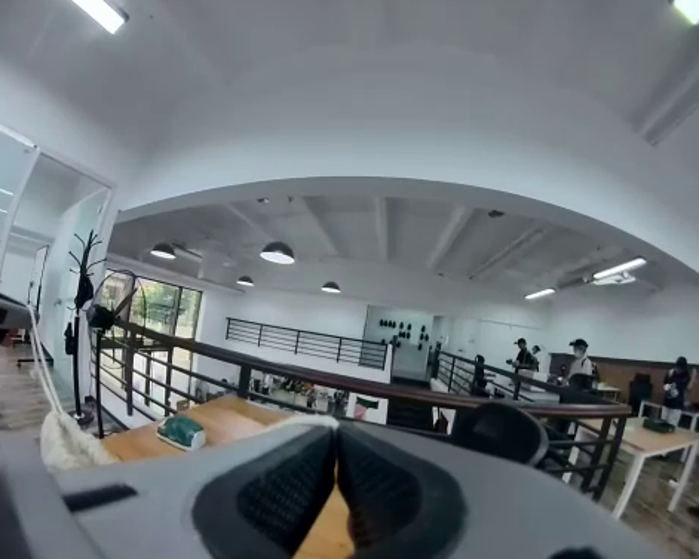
Prompt: the depth at the surface at 392,214, in feet?
Response: 15.1 feet

Prompt: Looking at this photo, is the surface at 388,120 or the surface at 153,224 farther from where the picture was taken?
Response: The surface at 153,224

Prompt: From the camera's point of view, is the surface at 297,202 more than 30 feet away?
Response: No

Prompt: Checking: how far is the surface at 367,206 from my camera right now, in feet?
Response: 14.8 feet

Prompt: Measure the straight-line distance from the surface at 404,272 to the surface at 297,202. In feet, please.
Response: 12.6 feet

Prompt: Which is closer to the camera if you compare the surface at 404,272 and the surface at 267,160?
Response: The surface at 267,160

Prompt: I'd like to know the distance between the surface at 267,160 and the surface at 367,206. In feet, please.
Response: 10.6 feet

